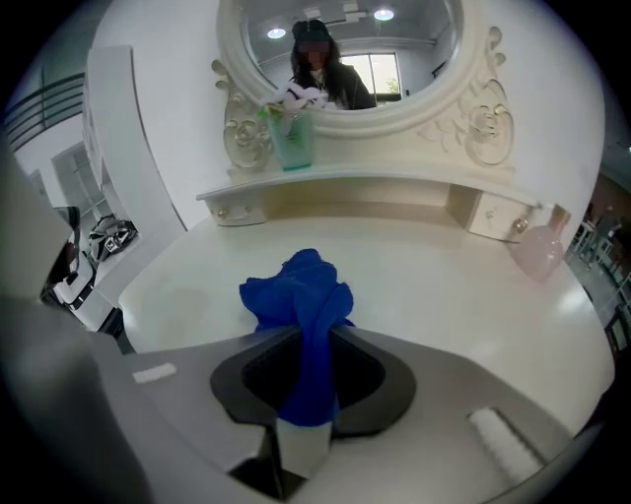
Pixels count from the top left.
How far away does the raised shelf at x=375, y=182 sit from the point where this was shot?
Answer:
28.0 cm
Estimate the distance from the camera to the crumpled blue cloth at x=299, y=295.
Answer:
11.1 cm
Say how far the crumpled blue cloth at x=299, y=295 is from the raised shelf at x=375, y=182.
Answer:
27.9 cm
